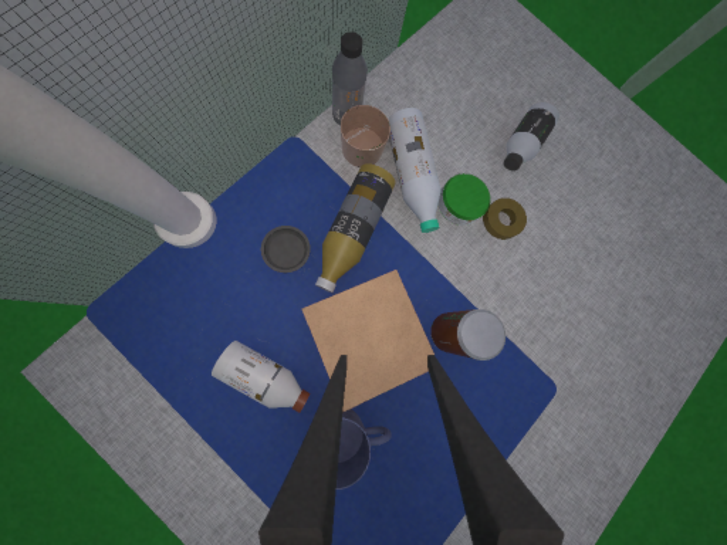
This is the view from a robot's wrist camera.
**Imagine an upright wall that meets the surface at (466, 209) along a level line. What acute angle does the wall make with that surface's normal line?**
2 degrees

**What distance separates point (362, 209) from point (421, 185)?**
104 millimeters

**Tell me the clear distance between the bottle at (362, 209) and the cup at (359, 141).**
17 millimeters

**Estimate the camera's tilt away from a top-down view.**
11 degrees

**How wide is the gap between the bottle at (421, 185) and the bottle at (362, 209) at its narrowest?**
10 millimeters

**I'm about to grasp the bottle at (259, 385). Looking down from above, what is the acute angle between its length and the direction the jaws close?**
29 degrees

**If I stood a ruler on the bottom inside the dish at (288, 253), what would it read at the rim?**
10 millimeters

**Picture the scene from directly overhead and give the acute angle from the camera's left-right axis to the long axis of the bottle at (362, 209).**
66 degrees

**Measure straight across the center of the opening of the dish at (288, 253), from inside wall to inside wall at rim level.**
69 millimeters

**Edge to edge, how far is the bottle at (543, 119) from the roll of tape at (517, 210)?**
54 millimeters

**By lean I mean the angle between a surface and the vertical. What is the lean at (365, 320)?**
90 degrees

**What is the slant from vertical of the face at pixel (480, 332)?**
90 degrees

